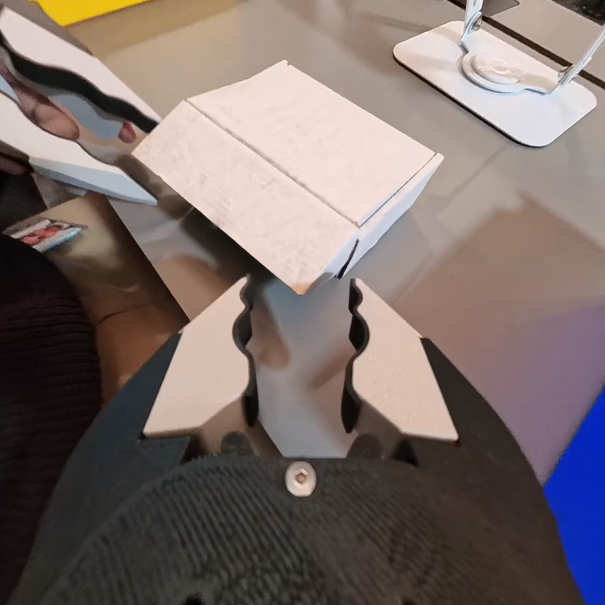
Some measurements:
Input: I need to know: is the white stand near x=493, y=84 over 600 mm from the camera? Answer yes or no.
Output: No.
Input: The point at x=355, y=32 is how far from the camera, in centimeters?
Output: Around 34.7 cm.
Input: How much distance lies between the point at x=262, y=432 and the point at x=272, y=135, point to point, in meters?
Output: Around 0.195 m.
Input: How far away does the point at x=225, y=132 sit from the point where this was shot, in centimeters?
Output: Around 16.7 cm.
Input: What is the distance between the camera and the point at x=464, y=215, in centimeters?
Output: Around 23.8 cm.
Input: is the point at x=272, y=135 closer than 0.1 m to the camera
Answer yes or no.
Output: No.
